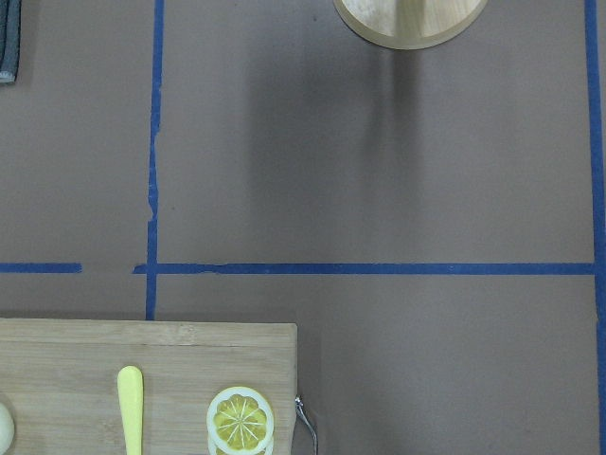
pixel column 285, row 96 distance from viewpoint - 0.41 meters
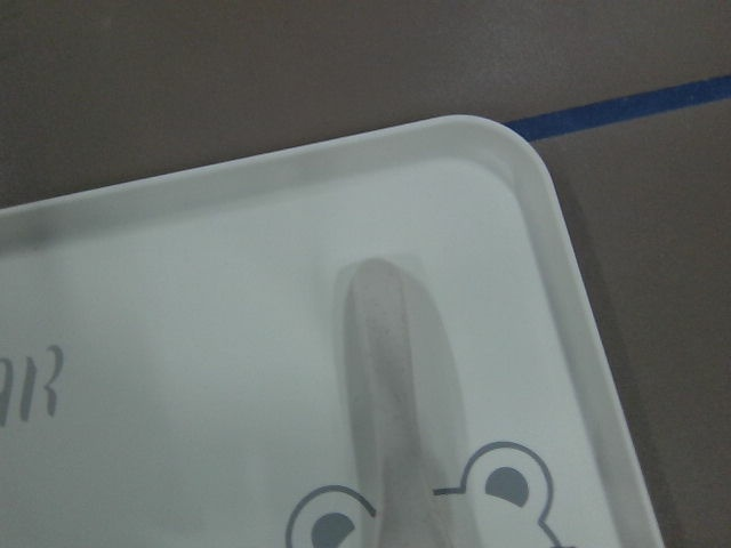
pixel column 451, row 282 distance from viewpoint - 0.20 meters
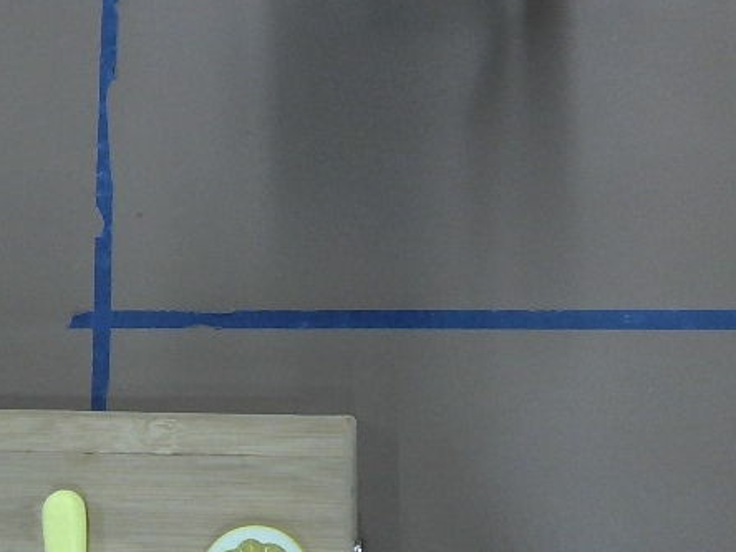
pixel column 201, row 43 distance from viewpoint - 0.42 meters
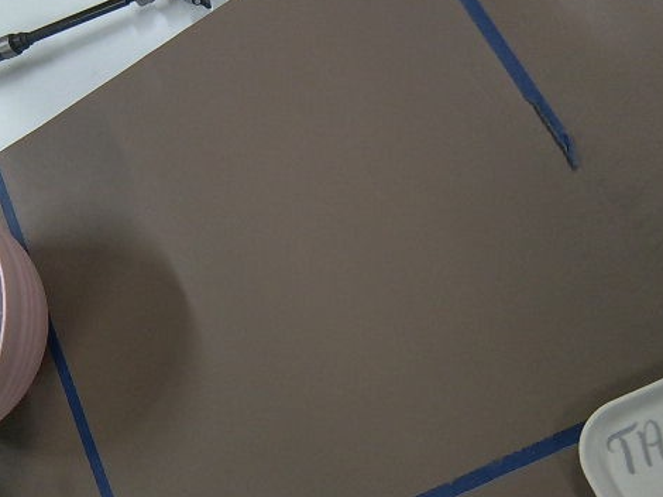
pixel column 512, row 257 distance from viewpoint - 0.43 meters
